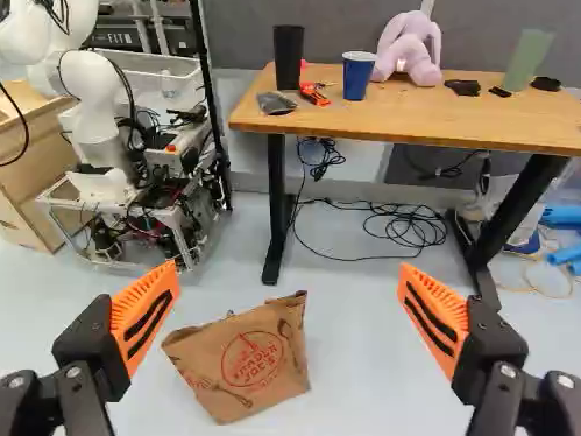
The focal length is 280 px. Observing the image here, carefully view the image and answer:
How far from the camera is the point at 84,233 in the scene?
1150mm

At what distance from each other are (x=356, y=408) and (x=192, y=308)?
2.082 ft

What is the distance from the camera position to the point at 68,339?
0.364ft

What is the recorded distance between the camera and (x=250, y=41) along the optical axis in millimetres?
1116

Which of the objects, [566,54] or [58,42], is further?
[566,54]

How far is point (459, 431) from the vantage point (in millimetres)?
789

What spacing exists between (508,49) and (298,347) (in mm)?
1282

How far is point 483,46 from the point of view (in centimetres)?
101.7

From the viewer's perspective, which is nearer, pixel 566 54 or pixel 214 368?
pixel 214 368

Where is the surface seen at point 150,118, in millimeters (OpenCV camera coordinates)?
(-525, -374, 1031)

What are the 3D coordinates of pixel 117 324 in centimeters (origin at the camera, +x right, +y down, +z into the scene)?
(-7.8, 4.8, 12.4)

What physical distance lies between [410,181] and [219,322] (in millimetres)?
1152

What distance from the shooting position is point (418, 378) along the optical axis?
888 millimetres

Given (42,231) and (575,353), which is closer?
(575,353)

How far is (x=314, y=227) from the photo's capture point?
4.506 ft

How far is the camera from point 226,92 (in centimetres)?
125.9

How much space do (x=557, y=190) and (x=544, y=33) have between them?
3.022ft
